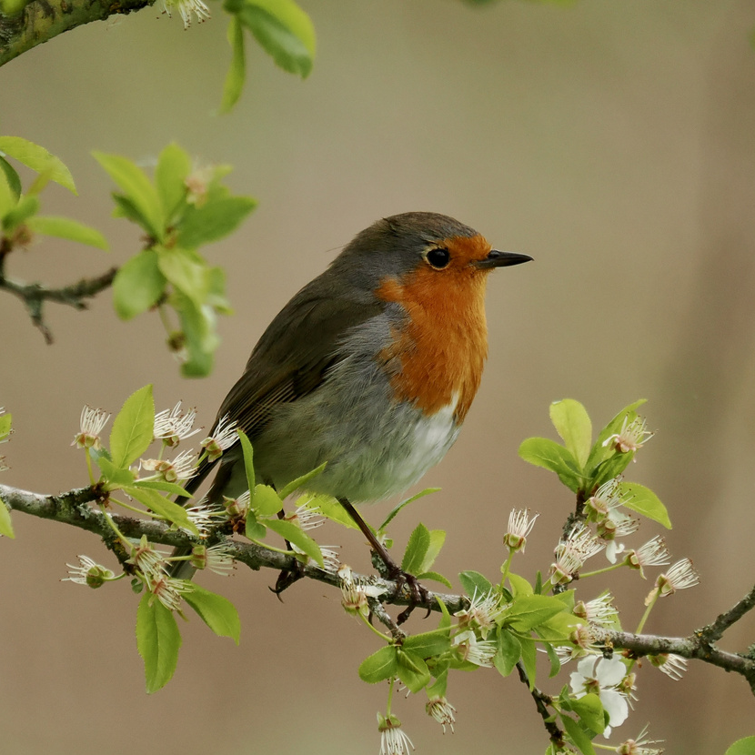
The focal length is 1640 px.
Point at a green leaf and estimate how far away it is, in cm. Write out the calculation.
Pixel: (156, 642)
Opposite edges: (152, 596), (161, 688)
Span in the image = √((161 - 152)² + (688 - 596)²) = 92 px
Real span ≈ 1.9 cm
Depth = focal length × real span / span in the image = 1640 × 1.9 / 92 = 33.9 cm
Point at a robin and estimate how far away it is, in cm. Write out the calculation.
Pixel: (368, 367)
Opposite edges: (279, 584), (468, 228)
Span in the image = √((468 - 279)² + (584 - 228)²) = 403 px
Real span ≈ 12.2 cm
Depth = focal length × real span / span in the image = 1640 × 12.2 / 403 = 49.6 cm
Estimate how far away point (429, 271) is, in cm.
50.6
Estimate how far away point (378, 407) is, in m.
0.479
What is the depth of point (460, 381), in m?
0.493
